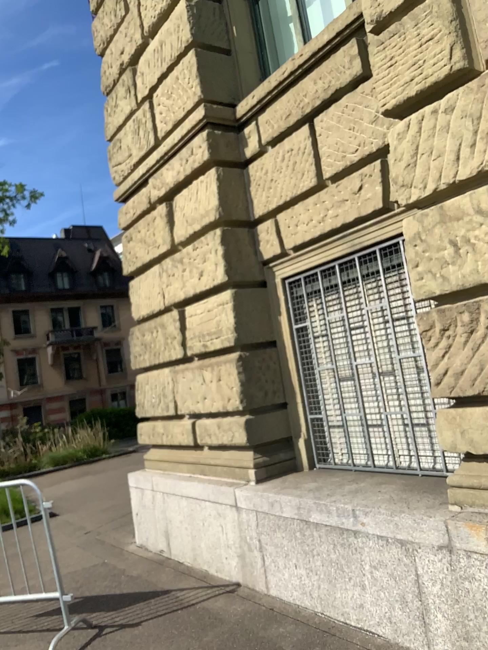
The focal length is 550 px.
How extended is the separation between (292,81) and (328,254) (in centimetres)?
130

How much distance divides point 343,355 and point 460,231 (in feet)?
5.51

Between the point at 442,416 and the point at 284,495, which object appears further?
the point at 284,495

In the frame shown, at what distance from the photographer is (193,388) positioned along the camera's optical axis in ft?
15.4

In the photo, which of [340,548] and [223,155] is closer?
[340,548]

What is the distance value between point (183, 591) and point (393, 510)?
6.59ft

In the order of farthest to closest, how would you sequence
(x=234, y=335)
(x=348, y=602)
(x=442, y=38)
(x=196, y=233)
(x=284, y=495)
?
(x=196, y=233) > (x=234, y=335) > (x=284, y=495) > (x=348, y=602) > (x=442, y=38)

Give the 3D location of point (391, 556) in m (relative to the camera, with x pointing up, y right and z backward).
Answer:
(-1.24, 0.77, -2.85)

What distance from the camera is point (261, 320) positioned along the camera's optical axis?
14.3 feet

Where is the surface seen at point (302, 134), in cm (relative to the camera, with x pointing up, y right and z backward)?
(132, 43, -393)

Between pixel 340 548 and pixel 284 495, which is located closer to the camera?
pixel 340 548

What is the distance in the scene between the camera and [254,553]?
382cm

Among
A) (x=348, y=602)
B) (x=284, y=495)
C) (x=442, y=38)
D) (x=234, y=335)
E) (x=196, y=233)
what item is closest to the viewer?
(x=442, y=38)

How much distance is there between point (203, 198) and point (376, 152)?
1645 mm

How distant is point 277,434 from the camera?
170 inches

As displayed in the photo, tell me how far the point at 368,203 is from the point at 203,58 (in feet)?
7.07

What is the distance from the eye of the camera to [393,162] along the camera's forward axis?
2.91 m

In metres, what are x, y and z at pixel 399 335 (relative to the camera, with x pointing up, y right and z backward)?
(-0.11, 1.03, -3.62)

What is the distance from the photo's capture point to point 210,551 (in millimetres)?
4184

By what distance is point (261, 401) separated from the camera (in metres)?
4.27

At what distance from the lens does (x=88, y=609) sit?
404 cm

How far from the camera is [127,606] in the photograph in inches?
158

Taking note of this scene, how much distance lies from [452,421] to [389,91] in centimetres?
174
